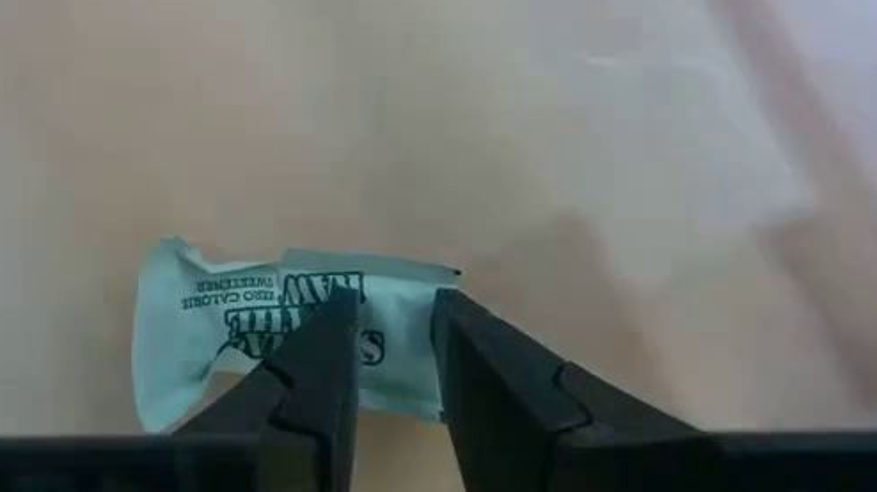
Question: How far is the pale green packet at (x=219, y=311) displaced sideways from the gripper fingers?
Answer: Left 3.4 centimetres.

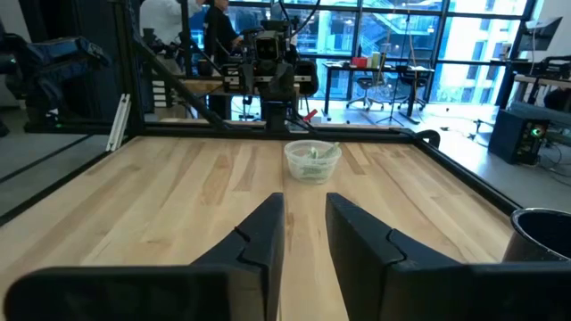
Question: How far is the black cup at (x=540, y=250) displaced sideways from the gripper fingers?
Answer: Right 20.7 centimetres.

